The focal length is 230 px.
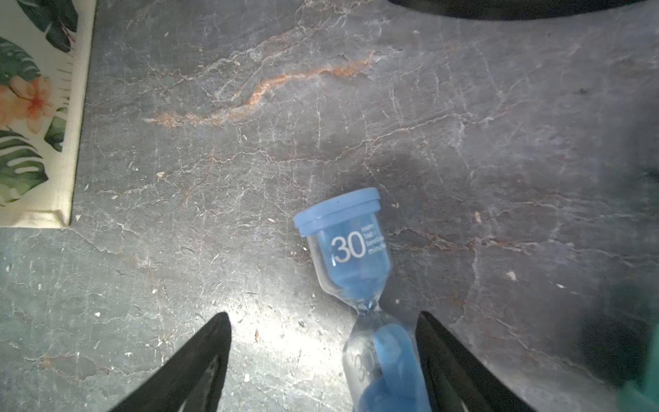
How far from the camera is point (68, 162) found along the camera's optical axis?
19.1cm

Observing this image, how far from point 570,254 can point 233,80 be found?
215 mm

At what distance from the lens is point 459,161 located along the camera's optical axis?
123mm

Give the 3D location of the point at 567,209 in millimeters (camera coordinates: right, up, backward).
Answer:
(117, -4, -110)

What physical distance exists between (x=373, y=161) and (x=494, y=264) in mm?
79

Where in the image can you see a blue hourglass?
(348, 249)

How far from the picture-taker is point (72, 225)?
0.193 m

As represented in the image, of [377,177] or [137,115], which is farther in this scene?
[137,115]

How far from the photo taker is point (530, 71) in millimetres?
119

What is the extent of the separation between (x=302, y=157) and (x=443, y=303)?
0.361ft

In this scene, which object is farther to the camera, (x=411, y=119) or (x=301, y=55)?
(x=301, y=55)

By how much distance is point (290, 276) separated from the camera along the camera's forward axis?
0.142 m

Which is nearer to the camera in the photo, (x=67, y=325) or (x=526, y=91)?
(x=526, y=91)

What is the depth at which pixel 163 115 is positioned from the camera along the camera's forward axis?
6.99 inches

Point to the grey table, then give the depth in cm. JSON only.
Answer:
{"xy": [250, 142], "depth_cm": 15.6}

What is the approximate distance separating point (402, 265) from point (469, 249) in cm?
3.4

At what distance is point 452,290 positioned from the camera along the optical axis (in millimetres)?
119

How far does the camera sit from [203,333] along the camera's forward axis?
81 millimetres

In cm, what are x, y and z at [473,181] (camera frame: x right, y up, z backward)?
(7.8, 0.9, -12.0)
